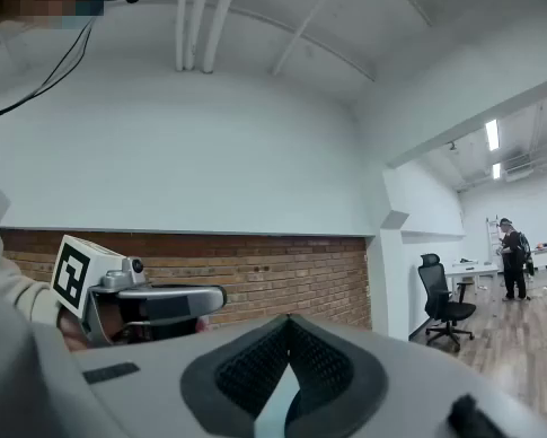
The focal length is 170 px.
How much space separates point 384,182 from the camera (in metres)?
1.434

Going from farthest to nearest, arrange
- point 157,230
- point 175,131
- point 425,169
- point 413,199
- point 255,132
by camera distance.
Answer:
point 425,169
point 413,199
point 255,132
point 175,131
point 157,230

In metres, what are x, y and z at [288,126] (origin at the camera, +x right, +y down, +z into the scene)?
(0.117, -0.804, 1.400)

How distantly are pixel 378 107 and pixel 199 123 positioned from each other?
185.5 cm

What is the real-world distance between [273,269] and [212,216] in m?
0.552

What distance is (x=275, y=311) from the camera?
1098 mm

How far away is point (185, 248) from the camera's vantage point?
99.7 centimetres

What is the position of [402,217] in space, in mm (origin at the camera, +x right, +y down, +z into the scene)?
(1315, -36, 1477)

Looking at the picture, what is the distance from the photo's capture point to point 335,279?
135.7 cm

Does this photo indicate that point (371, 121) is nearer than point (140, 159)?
No

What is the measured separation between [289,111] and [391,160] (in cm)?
113.2

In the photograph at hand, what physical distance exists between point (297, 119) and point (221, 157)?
33.68 inches

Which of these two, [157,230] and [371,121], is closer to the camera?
[157,230]

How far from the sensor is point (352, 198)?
4.884ft

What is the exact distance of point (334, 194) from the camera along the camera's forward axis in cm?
140.3

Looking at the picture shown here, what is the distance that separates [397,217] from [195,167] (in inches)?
70.62

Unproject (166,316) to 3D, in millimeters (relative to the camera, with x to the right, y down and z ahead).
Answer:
(-107, 93, 139)

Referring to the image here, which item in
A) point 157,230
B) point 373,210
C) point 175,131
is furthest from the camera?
point 373,210

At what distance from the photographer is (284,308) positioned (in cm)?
112.7

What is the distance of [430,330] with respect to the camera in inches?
59.86

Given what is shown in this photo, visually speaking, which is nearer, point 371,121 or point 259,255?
point 259,255

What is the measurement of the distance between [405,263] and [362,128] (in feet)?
6.026

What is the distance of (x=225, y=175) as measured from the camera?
107.0 cm
